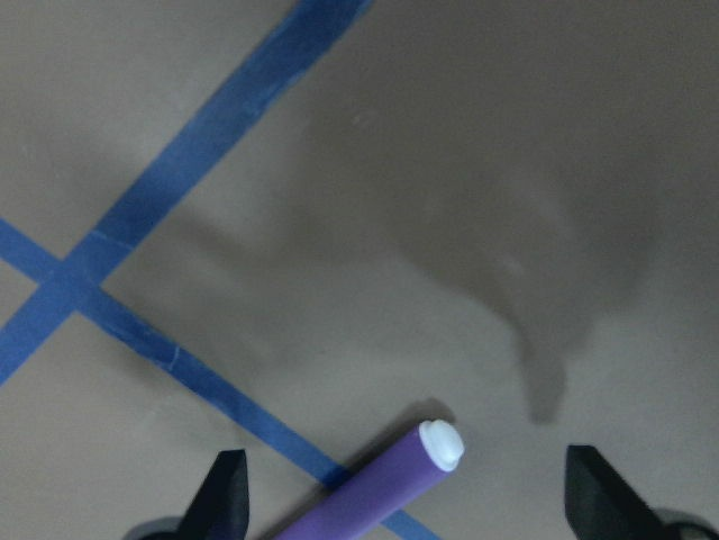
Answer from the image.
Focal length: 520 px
<question>distance the purple pen at (376,486) and the spot at (39,33)
If something is missing from the image, reply can't see it.</question>
<answer>14.0 centimetres</answer>
<question>Quick one: depth of the spot at (267,73)?</question>
<answer>10.8 centimetres</answer>
<question>I need to know: is the spot at (172,145) nearer the camera than the spot at (301,417) is?</question>
<answer>Yes</answer>
